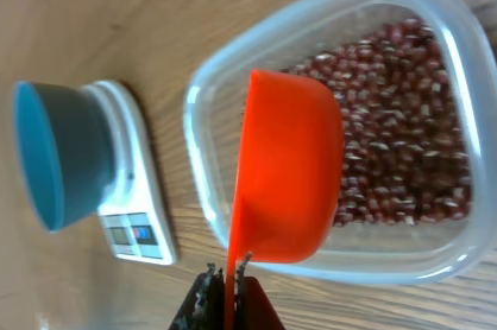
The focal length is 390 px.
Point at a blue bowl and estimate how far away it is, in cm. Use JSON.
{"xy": [62, 127], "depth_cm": 36.1}
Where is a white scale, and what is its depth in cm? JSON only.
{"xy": [130, 209], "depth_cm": 44.6}
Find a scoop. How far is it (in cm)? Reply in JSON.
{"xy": [291, 138], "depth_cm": 10.1}
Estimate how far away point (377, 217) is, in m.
0.189
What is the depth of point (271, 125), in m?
0.101
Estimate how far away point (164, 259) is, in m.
0.415
